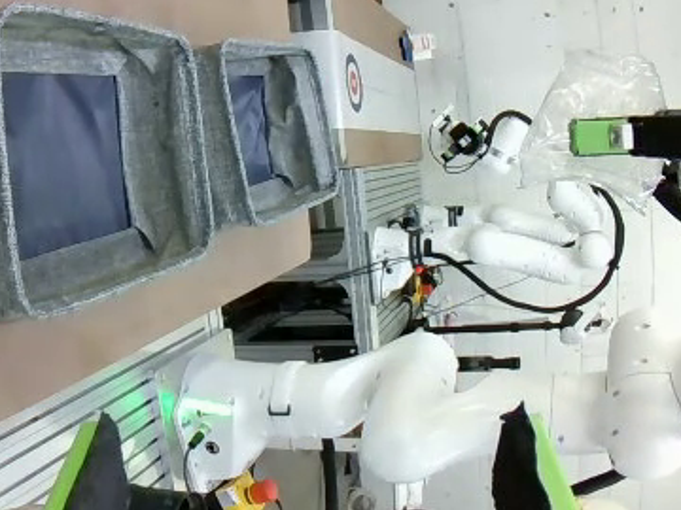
Between the spot at 657,112 and the spot at 14,352, the object deeper in the scene is the spot at 14,352.
The spot at 148,210 sits 673 mm from the camera.
Checking the spot at 475,61 against the spot at 401,165, the one with less depth is the spot at 401,165.
From the lens, the spot at 123,34 is about 566 mm away.
In camera coordinates, the spot at 112,0 has a depth of 644 mm.
distance from the spot at 14,352 to the spot at 657,112 is roughly 507 mm
